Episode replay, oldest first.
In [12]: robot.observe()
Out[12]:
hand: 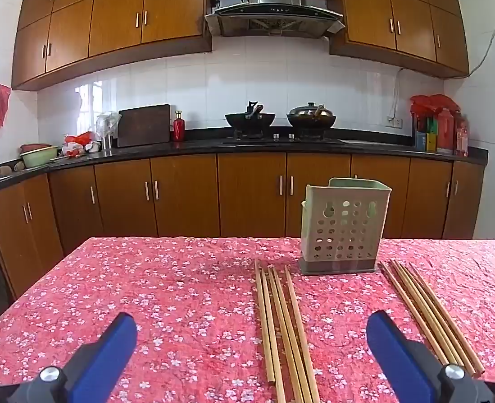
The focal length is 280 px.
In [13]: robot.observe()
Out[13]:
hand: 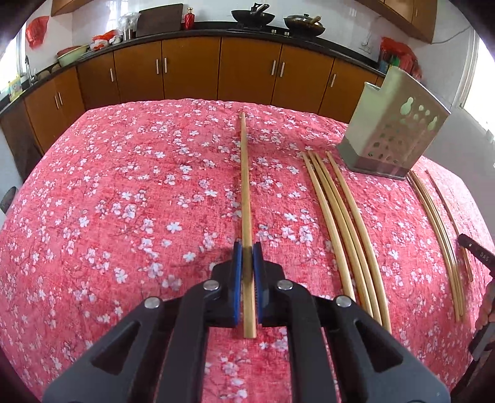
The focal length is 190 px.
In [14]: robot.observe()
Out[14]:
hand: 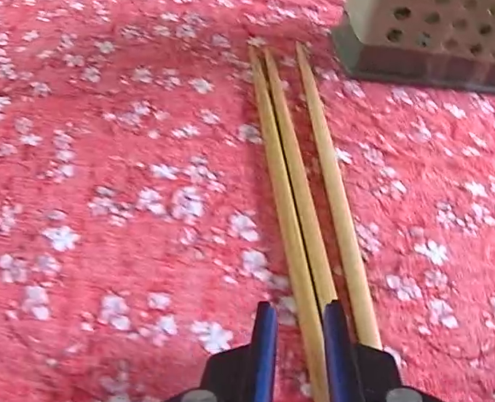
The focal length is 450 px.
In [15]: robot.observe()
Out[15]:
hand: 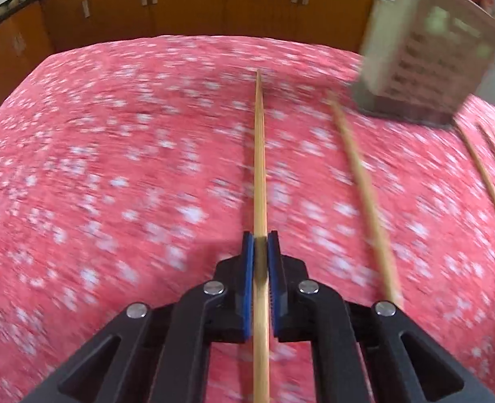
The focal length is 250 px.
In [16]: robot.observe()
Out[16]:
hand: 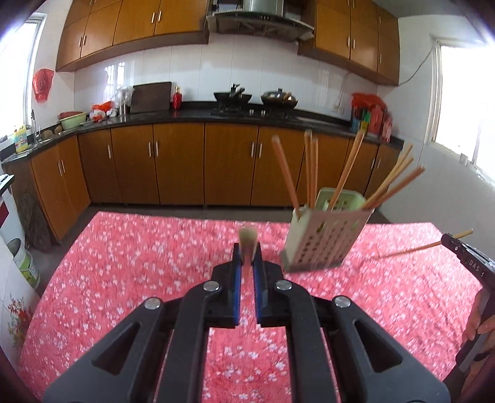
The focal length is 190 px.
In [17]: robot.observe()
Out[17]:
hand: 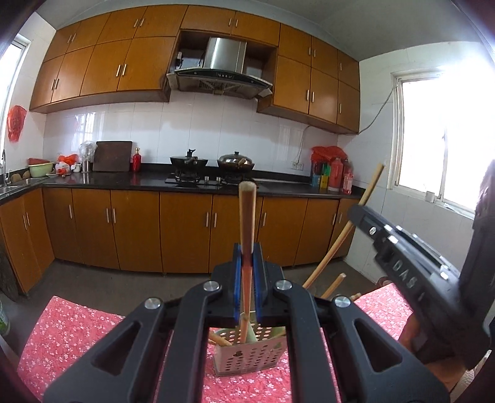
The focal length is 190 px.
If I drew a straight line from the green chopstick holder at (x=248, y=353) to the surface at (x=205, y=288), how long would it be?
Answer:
around 27.0 centimetres
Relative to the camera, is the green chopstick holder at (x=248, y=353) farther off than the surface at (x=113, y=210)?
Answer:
no
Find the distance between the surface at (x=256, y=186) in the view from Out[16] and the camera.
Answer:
around 157.0 centimetres
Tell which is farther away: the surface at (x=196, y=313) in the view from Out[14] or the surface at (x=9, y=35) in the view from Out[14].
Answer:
the surface at (x=9, y=35) in the view from Out[14]
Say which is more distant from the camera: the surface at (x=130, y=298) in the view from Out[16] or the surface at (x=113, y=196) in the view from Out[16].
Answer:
the surface at (x=113, y=196) in the view from Out[16]
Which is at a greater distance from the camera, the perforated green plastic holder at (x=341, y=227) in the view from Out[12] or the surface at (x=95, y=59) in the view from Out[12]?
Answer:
the surface at (x=95, y=59) in the view from Out[12]
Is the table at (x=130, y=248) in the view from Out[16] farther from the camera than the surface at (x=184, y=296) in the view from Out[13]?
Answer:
yes
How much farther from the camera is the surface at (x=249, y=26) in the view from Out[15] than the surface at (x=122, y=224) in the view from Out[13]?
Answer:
95.2 centimetres
